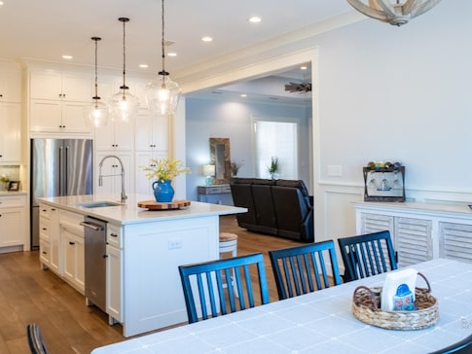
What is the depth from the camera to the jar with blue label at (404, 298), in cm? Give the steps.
Opposite edges: (404, 283), (404, 311)
Physical span across the view ≈ 9.8 cm
Span in the image = 311 − 283 = 28 px
Focal length ≈ 430 px
Distance from the camera = focal length × physical span ÷ span in the image = 430 × 9.8 ÷ 28 = 150.5 cm
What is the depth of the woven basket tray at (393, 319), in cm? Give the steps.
Opposite edges: (353, 316), (435, 297)
Physical span across the view ≈ 28.7 cm
Span in the image = √((435 − 353)² + (316 − 297)²) = 84 px
Distance from the camera = focal length × physical span ÷ span in the image = 430 × 28.7 ÷ 84 = 146.9 cm
